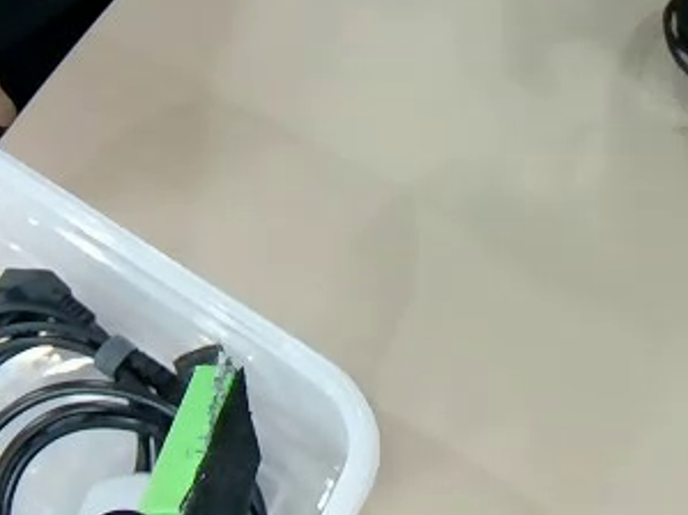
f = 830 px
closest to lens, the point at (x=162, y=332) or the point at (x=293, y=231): the point at (x=162, y=332)
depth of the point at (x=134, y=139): 51.5 cm
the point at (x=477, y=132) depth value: 48.4 cm
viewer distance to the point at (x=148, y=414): 38.1 cm
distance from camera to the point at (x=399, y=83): 50.4 cm
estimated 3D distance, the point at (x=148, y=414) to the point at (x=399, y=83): 25.2 cm
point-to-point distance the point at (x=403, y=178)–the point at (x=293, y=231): 7.0 cm
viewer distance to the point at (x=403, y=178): 47.9 cm
